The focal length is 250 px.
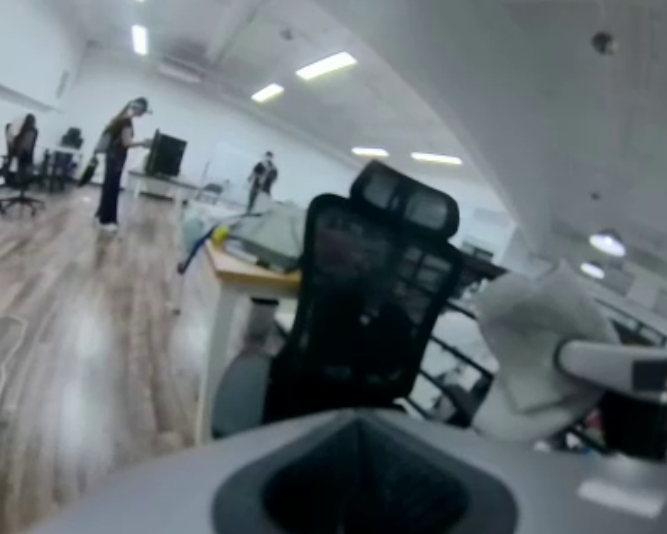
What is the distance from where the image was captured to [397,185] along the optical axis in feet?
2.421

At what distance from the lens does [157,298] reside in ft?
5.451

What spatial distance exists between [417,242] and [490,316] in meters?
0.598

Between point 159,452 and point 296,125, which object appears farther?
point 296,125

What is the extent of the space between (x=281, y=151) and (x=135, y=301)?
4714mm

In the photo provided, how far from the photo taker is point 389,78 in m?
3.227

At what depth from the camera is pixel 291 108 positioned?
5.189 m

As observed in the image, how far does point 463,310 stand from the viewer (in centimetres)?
99.2

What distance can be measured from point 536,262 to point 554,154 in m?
3.344

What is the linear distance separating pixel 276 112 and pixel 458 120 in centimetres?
472.5

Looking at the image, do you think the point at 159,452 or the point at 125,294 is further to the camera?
the point at 125,294

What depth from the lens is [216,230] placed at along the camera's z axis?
2.509 ft

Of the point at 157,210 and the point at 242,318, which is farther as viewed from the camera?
the point at 157,210

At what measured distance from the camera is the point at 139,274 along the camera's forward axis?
186.8 centimetres

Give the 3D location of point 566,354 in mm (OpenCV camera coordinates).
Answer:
(162, 59, 130)

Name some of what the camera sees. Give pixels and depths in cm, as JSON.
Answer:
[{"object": "chair", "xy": [365, 301], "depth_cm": 71.2}, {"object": "cloth", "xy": [539, 345], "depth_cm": 14.7}]

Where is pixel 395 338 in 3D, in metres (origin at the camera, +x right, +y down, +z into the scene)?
(0.189, 0.218, 0.735)

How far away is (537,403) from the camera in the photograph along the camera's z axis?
0.137 meters
